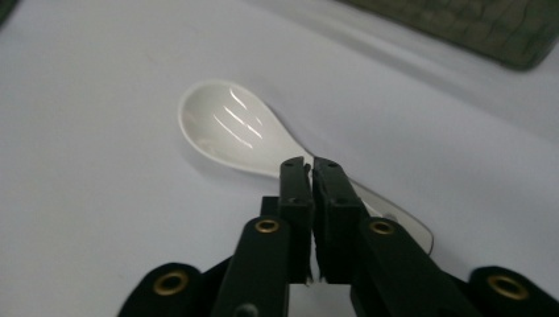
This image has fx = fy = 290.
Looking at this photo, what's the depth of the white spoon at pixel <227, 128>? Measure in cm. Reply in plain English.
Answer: Measured from the camera, the white spoon at pixel <227, 128> is 15.7 centimetres away.
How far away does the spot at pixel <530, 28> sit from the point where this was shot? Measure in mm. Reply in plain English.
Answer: The spot at pixel <530, 28> sits 140 millimetres from the camera.
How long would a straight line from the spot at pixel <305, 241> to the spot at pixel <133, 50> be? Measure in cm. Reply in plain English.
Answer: The vector from the spot at pixel <305, 241> to the spot at pixel <133, 50> has a length of 20.3 centimetres.
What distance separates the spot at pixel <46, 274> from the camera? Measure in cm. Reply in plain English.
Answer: The range from the camera to the spot at pixel <46, 274> is 14.3 centimetres.
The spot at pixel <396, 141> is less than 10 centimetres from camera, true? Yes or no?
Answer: No
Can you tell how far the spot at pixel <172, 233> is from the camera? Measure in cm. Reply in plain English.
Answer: The spot at pixel <172, 233> has a depth from the camera of 14.1 centimetres.
